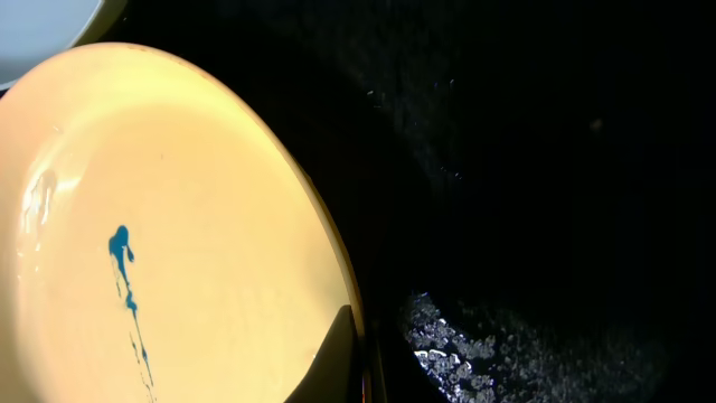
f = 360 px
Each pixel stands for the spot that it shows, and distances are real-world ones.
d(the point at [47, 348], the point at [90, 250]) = 56 millimetres
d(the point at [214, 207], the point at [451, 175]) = 73 millimetres
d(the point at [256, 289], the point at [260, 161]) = 39 millimetres
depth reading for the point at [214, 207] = 114 millimetres
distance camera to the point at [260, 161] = 107 millimetres
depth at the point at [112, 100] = 123 millimetres
